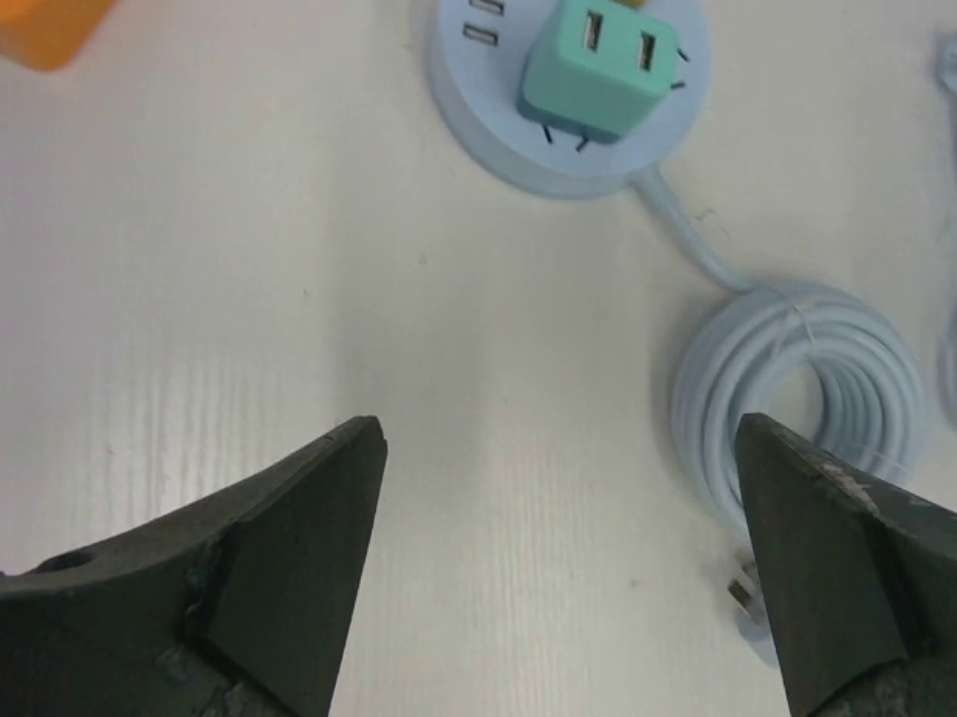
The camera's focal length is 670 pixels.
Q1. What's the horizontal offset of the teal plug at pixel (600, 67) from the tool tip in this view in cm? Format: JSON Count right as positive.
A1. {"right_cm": 1.2}

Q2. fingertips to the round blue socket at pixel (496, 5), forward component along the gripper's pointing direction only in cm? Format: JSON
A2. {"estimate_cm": 16.7}

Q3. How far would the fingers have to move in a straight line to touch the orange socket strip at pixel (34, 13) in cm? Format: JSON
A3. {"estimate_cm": 20.2}

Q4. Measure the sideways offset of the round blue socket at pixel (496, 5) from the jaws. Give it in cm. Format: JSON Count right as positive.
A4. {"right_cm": -2.3}

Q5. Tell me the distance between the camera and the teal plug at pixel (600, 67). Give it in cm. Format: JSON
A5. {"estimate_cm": 20.2}

